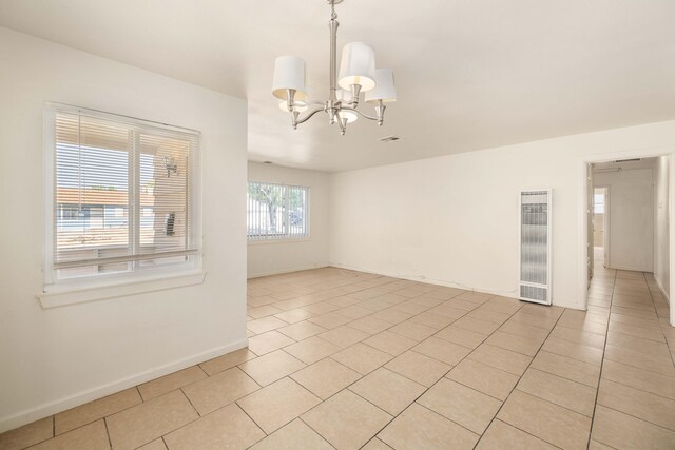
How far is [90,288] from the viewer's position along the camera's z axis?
2.12 meters

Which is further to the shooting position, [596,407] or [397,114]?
[397,114]

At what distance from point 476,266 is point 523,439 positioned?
374 centimetres

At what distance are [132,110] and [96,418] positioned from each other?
223cm

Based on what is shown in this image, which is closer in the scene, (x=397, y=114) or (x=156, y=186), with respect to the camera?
(x=156, y=186)

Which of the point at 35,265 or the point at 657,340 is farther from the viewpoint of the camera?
the point at 657,340

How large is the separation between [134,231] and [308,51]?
6.29 ft

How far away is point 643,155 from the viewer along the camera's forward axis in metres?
3.69

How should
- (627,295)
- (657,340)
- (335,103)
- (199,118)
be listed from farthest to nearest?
(627,295), (657,340), (199,118), (335,103)

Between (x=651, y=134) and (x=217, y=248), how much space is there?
5290 mm

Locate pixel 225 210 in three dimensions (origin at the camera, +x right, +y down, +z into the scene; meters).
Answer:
(-1.09, -0.14, 2.83)

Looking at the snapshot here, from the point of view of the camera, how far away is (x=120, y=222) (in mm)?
2246

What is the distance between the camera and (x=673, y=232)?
353cm

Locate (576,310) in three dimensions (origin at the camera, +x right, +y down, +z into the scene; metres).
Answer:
(3.41, 1.22, 4.17)

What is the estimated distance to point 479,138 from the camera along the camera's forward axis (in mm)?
4379

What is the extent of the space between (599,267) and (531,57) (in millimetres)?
7815

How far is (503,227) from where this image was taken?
4859mm

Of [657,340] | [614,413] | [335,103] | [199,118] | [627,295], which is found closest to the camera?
[335,103]

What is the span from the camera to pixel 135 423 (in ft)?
6.24

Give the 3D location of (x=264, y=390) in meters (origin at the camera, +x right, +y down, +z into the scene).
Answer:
(-0.57, 1.28, 2.25)

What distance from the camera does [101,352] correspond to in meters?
2.17

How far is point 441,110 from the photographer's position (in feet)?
10.6

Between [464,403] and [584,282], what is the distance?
3345 millimetres
